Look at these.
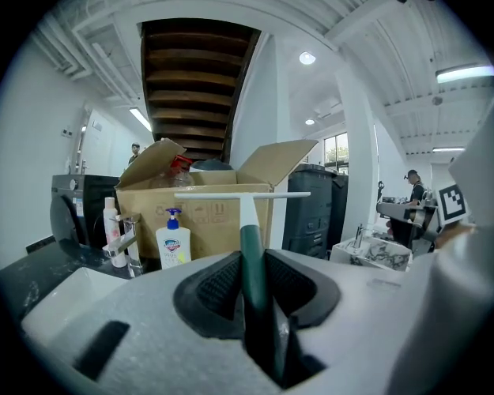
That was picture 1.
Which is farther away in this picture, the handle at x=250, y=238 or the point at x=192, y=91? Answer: The point at x=192, y=91 is more distant.
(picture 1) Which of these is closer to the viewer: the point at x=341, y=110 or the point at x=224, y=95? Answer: The point at x=224, y=95, I think.
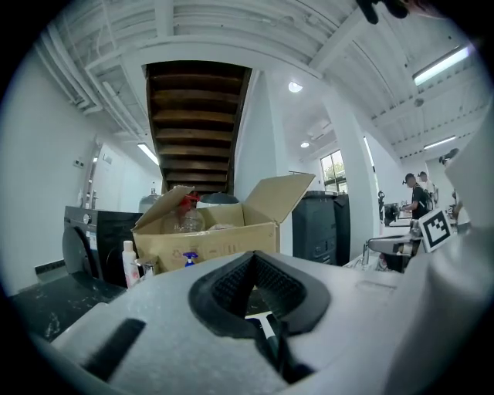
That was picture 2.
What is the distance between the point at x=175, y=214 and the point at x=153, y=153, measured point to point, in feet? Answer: I'd say 8.7 feet.
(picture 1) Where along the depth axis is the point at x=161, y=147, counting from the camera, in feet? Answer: It's about 1.1 feet away.
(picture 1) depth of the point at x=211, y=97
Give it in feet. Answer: I'd say 4.2 feet.
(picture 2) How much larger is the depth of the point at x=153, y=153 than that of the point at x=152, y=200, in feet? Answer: Something like 3.0 feet.
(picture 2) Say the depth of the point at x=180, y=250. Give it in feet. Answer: The point at x=180, y=250 sits about 1.0 feet away.
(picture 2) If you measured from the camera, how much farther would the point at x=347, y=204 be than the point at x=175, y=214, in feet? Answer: 1.6 feet, approximately.
